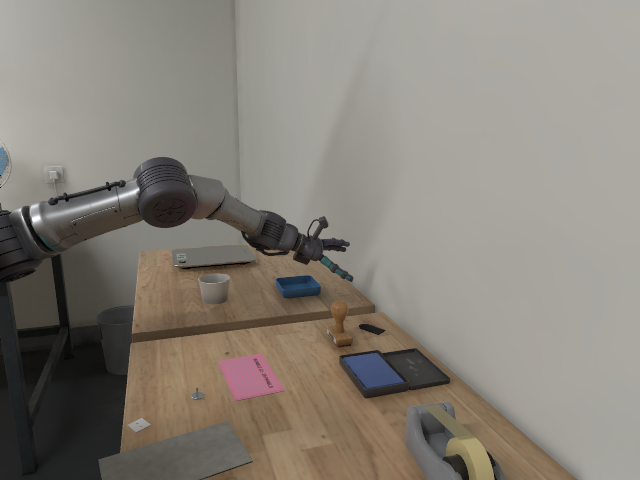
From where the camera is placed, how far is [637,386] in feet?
1.595

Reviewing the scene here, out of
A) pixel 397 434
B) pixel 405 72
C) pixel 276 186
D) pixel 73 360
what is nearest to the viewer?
pixel 397 434

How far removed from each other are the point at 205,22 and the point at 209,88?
1.049 feet

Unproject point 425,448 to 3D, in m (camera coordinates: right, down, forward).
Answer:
(0.120, 0.238, 0.563)

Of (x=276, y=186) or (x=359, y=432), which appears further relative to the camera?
(x=276, y=186)

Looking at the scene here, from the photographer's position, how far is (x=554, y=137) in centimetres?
56.5

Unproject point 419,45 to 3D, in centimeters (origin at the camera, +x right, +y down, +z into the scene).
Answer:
(16.8, -32.8, 83.3)

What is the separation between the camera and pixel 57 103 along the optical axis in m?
2.379

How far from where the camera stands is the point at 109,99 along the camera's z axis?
2.444 meters

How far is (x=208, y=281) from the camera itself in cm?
111.0

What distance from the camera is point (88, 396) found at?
2.187 metres

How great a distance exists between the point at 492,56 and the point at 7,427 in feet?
7.248

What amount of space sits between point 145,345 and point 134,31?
203.7cm

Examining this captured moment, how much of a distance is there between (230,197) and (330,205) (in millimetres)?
543

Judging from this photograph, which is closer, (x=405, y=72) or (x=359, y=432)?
(x=359, y=432)

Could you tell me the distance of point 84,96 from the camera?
94.78 inches

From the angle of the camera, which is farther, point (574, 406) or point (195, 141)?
point (195, 141)

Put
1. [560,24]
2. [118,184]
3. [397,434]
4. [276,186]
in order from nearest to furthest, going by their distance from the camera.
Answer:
[560,24] < [397,434] < [118,184] < [276,186]

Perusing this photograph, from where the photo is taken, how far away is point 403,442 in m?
0.624

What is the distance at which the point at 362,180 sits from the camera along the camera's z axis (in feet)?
3.622

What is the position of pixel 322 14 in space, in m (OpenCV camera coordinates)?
(0.006, -0.585, 1.279)

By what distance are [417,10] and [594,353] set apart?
0.605 metres

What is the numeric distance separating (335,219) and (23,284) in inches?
78.89
